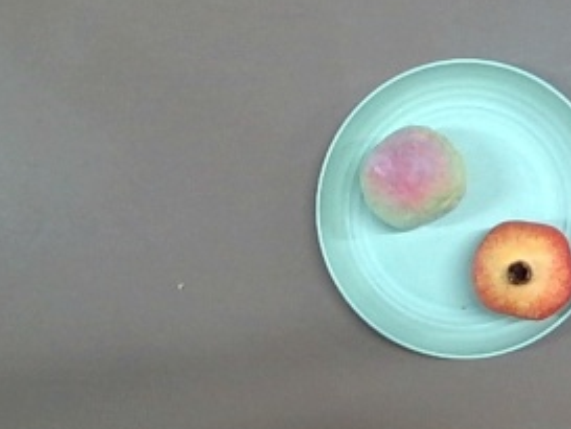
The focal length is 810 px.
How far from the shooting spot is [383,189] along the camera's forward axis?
0.58m

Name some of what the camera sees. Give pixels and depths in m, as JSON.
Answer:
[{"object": "green plate", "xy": [461, 317], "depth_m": 0.618}, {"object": "pomegranate-like fruit", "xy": [521, 268], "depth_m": 0.553}, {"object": "peach-like fruit", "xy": [413, 178], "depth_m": 0.566}]

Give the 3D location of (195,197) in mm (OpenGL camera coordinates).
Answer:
(-69, 12, -671)

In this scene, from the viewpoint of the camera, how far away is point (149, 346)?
680mm

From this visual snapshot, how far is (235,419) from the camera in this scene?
66.6 centimetres

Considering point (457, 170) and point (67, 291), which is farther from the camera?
point (67, 291)

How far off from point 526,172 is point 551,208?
0.111ft

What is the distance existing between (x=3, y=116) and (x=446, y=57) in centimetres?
35.7

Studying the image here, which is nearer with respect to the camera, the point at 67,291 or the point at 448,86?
the point at 448,86

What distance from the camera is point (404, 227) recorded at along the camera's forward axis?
596 millimetres

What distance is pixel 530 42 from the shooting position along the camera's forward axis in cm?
61.4

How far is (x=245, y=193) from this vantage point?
662 mm

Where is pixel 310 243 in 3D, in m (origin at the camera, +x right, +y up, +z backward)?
(0.022, -0.024, -0.652)

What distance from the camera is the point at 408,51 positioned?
0.63 m

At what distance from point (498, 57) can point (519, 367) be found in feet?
0.80

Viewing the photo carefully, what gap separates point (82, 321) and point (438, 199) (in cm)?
31.3

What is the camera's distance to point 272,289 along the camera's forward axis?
0.66 meters

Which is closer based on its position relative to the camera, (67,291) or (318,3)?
(318,3)
